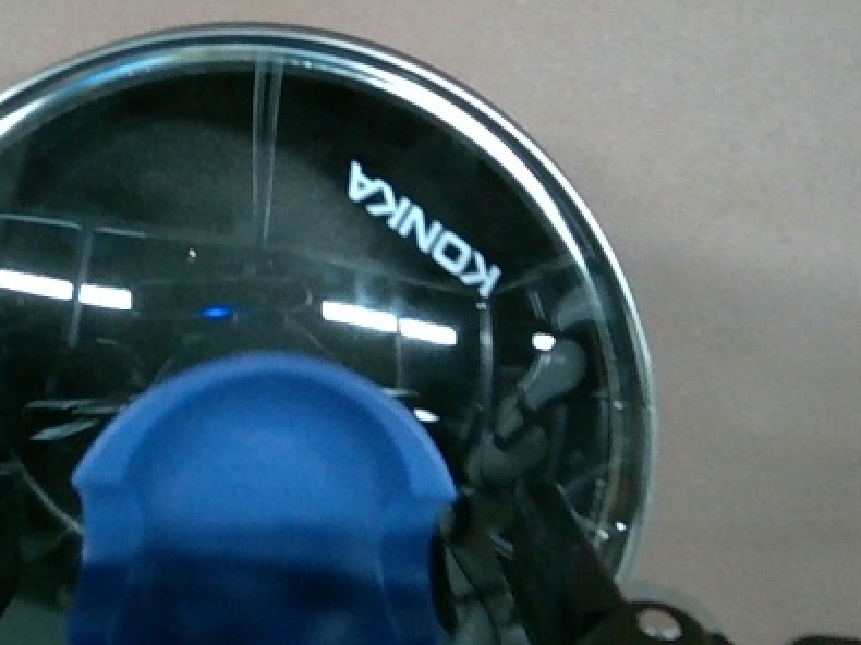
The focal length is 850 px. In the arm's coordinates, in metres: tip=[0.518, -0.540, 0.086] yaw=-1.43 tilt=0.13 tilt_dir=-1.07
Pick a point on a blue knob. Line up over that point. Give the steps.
Blue knob: at (262, 495)
Spot straight below the gripper: (267, 529)
Error right in the picture ≈ -0.002 m
Error up in the picture ≈ 0.020 m
Picture right, in the arm's axes = (cos(yaw), sin(yaw)) = (cos(-1.43), sin(-1.43)) = (0.140, -0.990)
Picture up, in the arm's axes = (-sin(yaw), cos(yaw)) = (0.990, 0.140)
Move = error right × picture right + error up × picture up = -0.002 × (0.140, -0.990) + 0.020 × (0.990, 0.140) = (0.020, 0.005) m
Target = tip + move = (0.518, -0.540) + (0.020, 0.005) = (0.538, -0.535) m
Length of the move = √(0.020² + 0.005²) = 0.021 m
Lined up before the move (within 0.02 m)? 0.021 ≥ 0.02, so no
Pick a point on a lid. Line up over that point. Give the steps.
Lid: at (186, 199)
Spot straight below the gripper: (267, 529)
Error right in the picture ≈ -0.015 m
Error up in the picture ≈ 0.064 m
Picture right, in the arm's axes = (cos(yaw), sin(yaw)) = (cos(-1.43), sin(-1.43)) = (0.140, -0.990)
Picture up, in the arm's axes = (-sin(yaw), cos(yaw)) = (0.990, 0.140)
Move = error right × picture right + error up × picture up = -0.015 × (0.140, -0.990) + 0.064 × (0.990, 0.140) = (0.061, 0.024) m
Target = tip + move = (0.518, -0.540) + (0.061, 0.024) = (0.579, -0.516) m
Length of the move = √(0.061² + 0.024²) = 0.066 m
Lined up before the move (within 0.02 m)? 0.066 ≥ 0.02, so no
